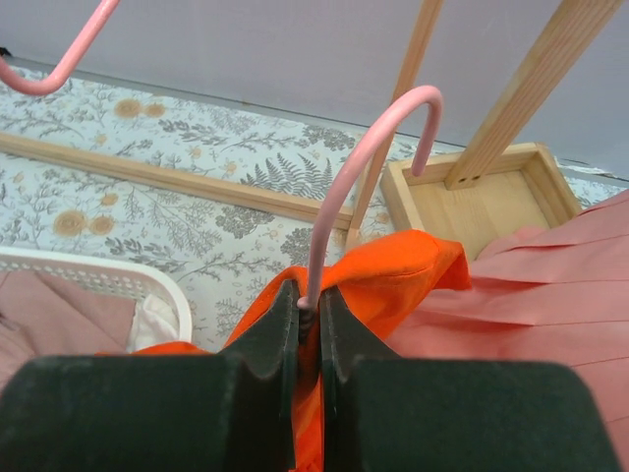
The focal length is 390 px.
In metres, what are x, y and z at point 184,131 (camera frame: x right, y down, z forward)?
(-0.195, -0.163, 0.574)

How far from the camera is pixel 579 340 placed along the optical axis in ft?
0.849

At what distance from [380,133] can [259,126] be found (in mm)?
531

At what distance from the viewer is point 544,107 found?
21.17 inches

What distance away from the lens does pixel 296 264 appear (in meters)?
0.492

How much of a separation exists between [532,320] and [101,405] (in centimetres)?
33.6

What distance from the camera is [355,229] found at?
0.495 meters

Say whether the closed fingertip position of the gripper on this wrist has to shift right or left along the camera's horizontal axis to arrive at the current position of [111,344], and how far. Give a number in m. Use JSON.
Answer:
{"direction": "left", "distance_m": 0.197}

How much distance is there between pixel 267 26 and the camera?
0.508 metres

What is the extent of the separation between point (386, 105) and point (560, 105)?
24.0cm

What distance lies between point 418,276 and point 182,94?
57.3cm

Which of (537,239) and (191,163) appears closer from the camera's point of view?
(537,239)

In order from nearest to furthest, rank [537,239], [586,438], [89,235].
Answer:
[586,438]
[537,239]
[89,235]

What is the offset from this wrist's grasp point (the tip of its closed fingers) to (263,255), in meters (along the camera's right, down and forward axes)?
(-0.064, 0.000, 0.345)

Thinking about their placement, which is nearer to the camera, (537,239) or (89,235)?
(537,239)

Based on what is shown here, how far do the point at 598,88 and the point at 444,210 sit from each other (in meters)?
0.251

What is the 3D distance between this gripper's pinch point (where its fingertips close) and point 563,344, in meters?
0.218

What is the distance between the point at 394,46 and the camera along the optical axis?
50.0 cm

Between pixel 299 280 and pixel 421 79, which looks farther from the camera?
pixel 421 79

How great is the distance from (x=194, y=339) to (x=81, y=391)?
0.437 m

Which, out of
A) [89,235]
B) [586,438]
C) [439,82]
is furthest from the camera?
[439,82]

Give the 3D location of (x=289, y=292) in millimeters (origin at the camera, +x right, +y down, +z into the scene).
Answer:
(-8, 17, 127)

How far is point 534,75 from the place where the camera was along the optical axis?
1.222ft

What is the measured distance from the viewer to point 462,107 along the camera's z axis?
1.844 ft

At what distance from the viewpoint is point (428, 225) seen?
52.2 cm

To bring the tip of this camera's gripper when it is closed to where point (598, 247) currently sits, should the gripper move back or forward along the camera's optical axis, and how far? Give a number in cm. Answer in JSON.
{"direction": "forward", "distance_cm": 16.3}

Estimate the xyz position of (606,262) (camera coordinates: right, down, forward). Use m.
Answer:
(0.225, 0.017, 0.294)
